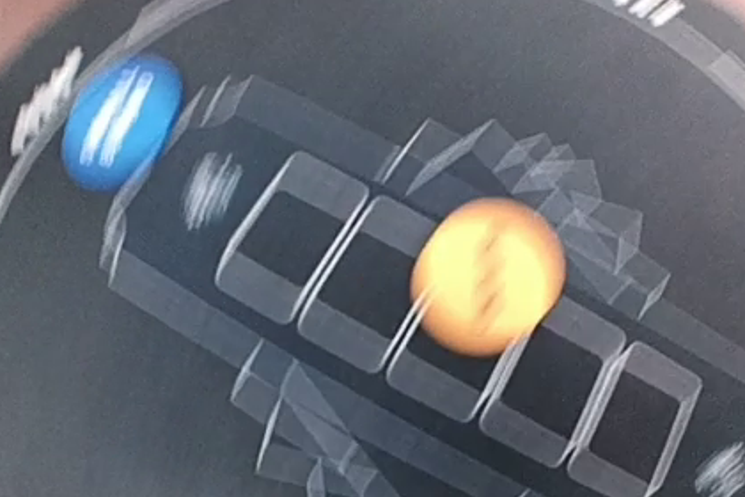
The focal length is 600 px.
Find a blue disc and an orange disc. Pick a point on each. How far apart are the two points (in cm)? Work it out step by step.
Blue disc: at (119, 121), depth ≈ 21.1 cm
Orange disc: at (486, 277), depth ≈ 21.1 cm
Difference in the image plane ≈ 15.7 cm
Depth difference = 21.1 - 21.1 = 0.0 cm
Distance = √(difference in the image plane² + depth difference²) = √(15.7² + 0.0²) = 15.7 cm
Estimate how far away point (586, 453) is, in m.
0.200
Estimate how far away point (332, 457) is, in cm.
19.0
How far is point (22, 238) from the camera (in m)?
0.196
